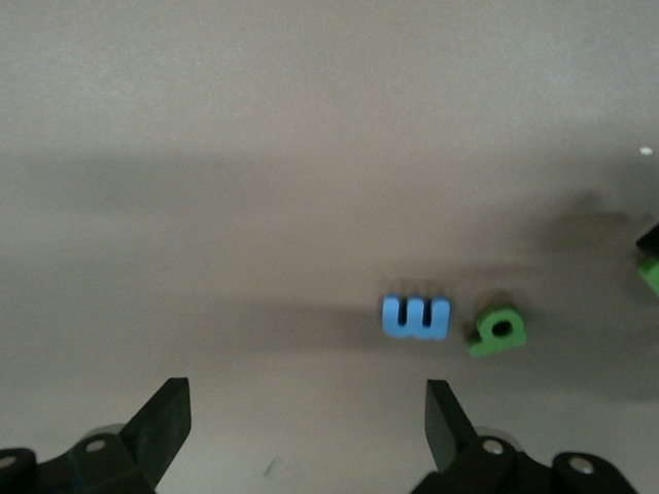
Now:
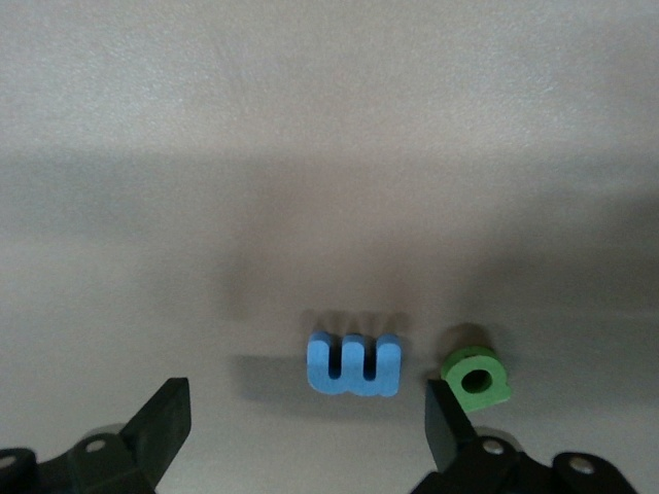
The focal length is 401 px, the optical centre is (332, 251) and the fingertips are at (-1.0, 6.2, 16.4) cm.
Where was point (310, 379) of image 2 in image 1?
[384, 326]
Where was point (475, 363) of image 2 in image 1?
[501, 315]
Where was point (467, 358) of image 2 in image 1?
[496, 312]
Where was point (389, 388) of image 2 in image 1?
[440, 333]
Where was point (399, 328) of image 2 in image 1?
[447, 291]
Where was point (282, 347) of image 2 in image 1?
[364, 303]
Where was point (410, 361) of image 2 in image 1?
[455, 314]
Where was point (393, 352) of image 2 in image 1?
[443, 308]
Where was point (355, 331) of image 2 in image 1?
[416, 293]
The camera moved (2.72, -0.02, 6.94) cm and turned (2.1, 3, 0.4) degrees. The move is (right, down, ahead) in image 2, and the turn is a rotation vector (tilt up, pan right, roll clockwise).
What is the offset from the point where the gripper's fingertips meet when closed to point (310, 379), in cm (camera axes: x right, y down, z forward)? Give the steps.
In image 1: (384, 326)
Lens distortion: small
Without the rotation = (384, 326) rotated by (-2.1, -3, -0.4) degrees = (364, 341)
Shift in x = 364 - 310 = 54 px
Pixels from centre = 364 - 332 = 32 px
Depth = (focal length * move right - pixels from centre * move ahead) / shift = (401 * 2.72 - 32 * 6.94) / 54 = (1090.72 - 222.08) / 54 = 868.64 / 54 = 16.1 cm
Right of the camera = (x - centre x) * depth / focal length = (310 - 332) * 16.1 / 401 = -0.9 cm
Down from the camera = (y - centre y) * depth / focal length = (379 - 251) * 16.1 / 401 = 5.1 cm
From the fingertips = (right, down, depth) - fingertips = (-0.9, 5.1, 16.1) - (-1.0, 6.2, 16.4) = (0.1, -1.1, -0.3) cm
Would the fingertips close on that exact spot? maybe
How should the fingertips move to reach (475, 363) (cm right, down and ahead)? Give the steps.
In image 1: (501, 315)
Lens distortion: small
Without the rotation = (501, 315) rotated by (-2.1, -3, -0.4) degrees = (478, 328)
Shift in y = 328 - 363 = -35 px
Pixels from centre = 328 - 251 = 77 px
Depth = (focal length * move down - pixels from centre * move ahead) / shift = (401 * (-0.02) - 77 * 6.94) / (-35) = (-8.02 - 534.38) / (-35) = -542.4 / (-35) = 15.5 cm
Right of the camera = (x - centre x) * depth / focal length = (475 - 332) * 15.5 / 401 = 5.5 cm
Down from the camera = (y - centre y) * depth / focal length = (363 - 251) * 15.5 / 401 = 4.3 cm
From the fingertips = (right, down, depth) - fingertips = (5.5, 4.3, 15.5) - (-1.0, 6.2, 16.4) = (6.5, -1.9, -0.9) cm
Would the fingertips close on that exact spot? no
